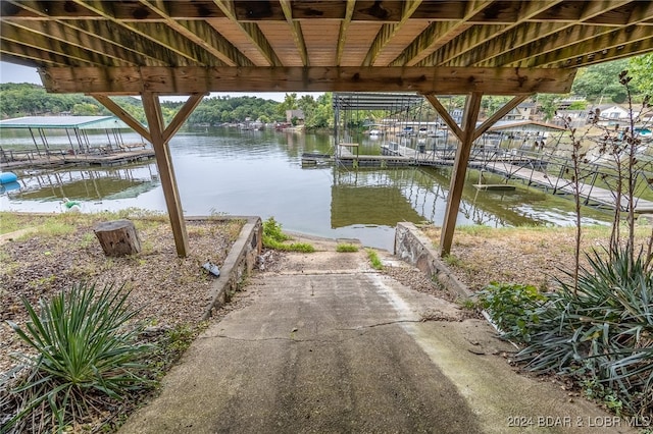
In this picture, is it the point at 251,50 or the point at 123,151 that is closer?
the point at 251,50

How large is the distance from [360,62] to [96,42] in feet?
9.17

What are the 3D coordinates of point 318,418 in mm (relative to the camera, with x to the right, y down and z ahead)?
(-43, 1141, 1526)

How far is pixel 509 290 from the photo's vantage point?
2.64m

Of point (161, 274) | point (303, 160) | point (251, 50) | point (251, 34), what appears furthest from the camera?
point (303, 160)

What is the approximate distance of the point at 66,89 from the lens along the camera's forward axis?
3205mm

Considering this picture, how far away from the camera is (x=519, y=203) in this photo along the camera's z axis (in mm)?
11945

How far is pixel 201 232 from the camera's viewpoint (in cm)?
505

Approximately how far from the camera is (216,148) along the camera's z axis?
1175 inches

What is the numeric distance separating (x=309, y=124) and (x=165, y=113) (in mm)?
28583

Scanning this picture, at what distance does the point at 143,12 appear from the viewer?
1.87 metres

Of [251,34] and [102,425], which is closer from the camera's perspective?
[102,425]

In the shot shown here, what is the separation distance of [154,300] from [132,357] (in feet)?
3.74

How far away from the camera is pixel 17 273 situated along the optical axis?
3277mm

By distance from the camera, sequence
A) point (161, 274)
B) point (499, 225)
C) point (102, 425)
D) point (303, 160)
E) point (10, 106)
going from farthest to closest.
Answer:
point (10, 106), point (303, 160), point (499, 225), point (161, 274), point (102, 425)

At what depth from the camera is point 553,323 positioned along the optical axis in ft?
6.99

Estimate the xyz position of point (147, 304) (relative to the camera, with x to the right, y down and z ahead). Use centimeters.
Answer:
(-183, 89, 276)

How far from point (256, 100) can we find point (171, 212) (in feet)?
259

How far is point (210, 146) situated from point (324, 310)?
33.1 metres

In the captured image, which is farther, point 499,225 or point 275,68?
point 499,225

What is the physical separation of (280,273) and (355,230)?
187 inches

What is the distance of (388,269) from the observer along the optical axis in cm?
496

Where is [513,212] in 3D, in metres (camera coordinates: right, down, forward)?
(7.65, -0.19, 11.01)
